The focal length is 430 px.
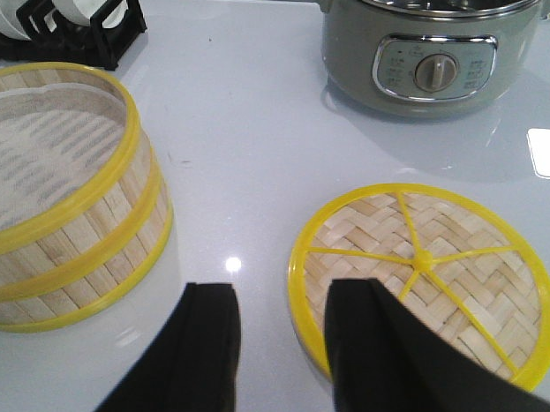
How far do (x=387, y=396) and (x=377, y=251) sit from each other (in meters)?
0.308

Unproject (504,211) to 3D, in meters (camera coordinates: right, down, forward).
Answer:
(0.230, 0.005, 0.439)

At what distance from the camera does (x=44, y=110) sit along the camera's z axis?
0.420 m

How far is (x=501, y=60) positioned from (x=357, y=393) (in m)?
0.473

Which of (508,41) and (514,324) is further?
(508,41)

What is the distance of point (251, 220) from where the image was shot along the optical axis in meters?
0.445

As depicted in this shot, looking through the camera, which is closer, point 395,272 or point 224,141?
point 395,272

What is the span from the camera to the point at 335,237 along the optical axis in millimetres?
398

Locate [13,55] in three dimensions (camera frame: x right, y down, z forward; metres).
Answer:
(-0.388, -0.224, 0.645)

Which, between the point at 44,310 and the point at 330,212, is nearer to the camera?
the point at 44,310

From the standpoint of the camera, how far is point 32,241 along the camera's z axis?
0.300 metres

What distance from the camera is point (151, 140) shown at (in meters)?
0.529

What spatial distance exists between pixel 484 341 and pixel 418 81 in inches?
10.31

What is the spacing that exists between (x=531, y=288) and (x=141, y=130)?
1.145ft

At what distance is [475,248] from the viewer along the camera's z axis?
0.377 meters

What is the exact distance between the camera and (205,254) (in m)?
0.421

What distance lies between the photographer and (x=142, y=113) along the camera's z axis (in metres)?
0.563

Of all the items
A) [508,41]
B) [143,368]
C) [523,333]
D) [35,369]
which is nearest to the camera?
[143,368]

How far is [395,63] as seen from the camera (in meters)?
0.451

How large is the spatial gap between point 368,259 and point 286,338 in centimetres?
9.5

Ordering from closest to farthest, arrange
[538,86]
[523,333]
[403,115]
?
1. [523,333]
2. [403,115]
3. [538,86]

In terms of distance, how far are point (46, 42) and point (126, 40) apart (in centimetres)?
11.2

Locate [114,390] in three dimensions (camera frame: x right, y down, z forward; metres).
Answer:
(-0.026, 0.030, 0.073)
